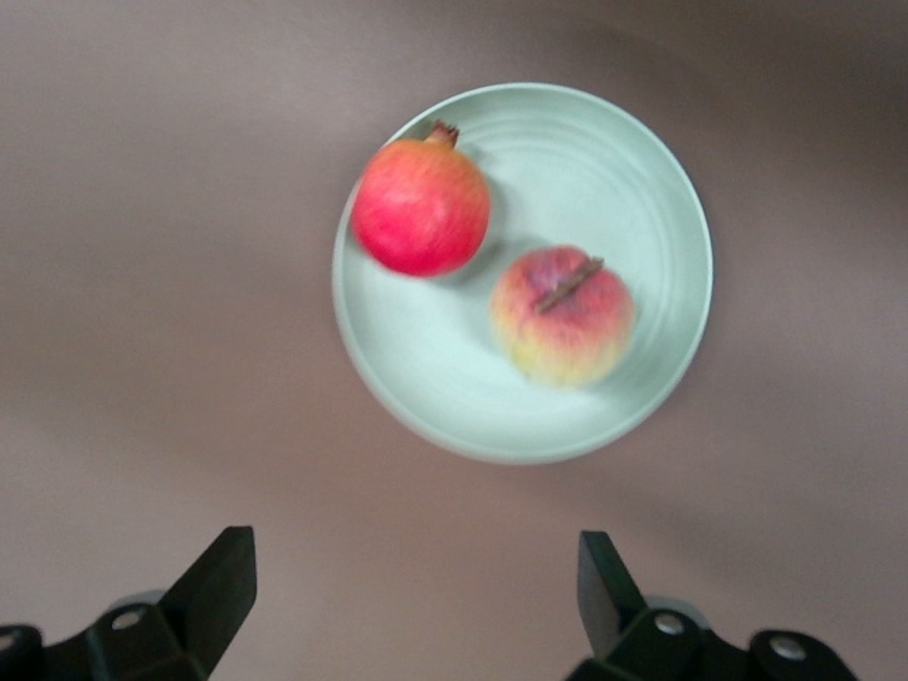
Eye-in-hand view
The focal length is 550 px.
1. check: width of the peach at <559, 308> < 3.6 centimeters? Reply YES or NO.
NO.
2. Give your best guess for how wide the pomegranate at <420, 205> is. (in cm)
Approx. 7.7 centimeters.
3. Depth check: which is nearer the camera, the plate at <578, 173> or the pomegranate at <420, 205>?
The pomegranate.
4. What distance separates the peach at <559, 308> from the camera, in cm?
Approx. 29.9 centimeters.
